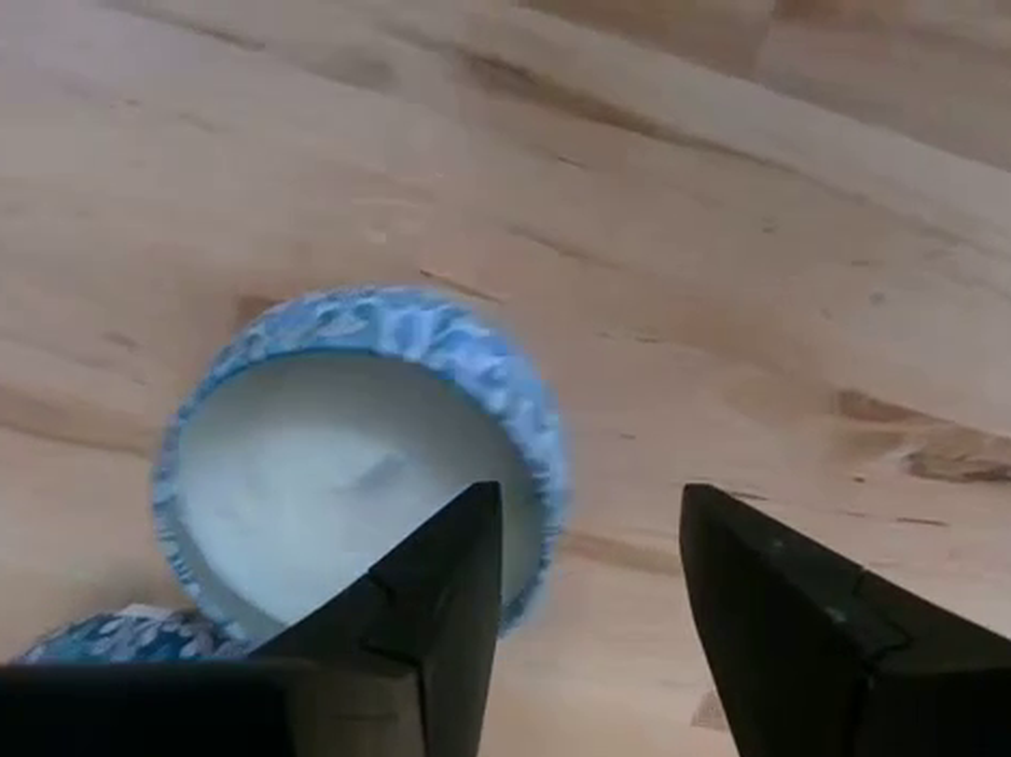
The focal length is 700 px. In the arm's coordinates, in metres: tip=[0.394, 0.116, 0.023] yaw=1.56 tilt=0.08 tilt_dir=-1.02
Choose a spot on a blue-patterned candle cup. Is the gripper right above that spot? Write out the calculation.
Blue-patterned candle cup: at (350, 464)
Going straight down, the gripper lands at: (601, 423)
Error right in the picture ≈ -0.040 m
Error up in the picture ≈ 0.008 m (measured parallel to the ground, though from here the point appears below the landing spot)
Picture right, in the arm's axes = (cos(yaw), sin(yaw)) = (cos(1.56), sin(1.56)) = (0.011, 1.000)
Picture up, in the arm's axes = (-sin(yaw), cos(yaw)) = (-1.000, 0.011)
Move = error right × picture right + error up × picture up = -0.040 × (0.011, 1.000) + 0.008 × (-1.000, 0.011) = (-0.008, -0.040) m
New position = tip + move = (0.394, 0.116) + (-0.008, -0.040) = (0.386, 0.076) m
Length of the move = √((-0.008)² + (-0.040)²) = 0.041 m
Lined up (within 0.02 m)? 0.041 ≥ 0.02, so no
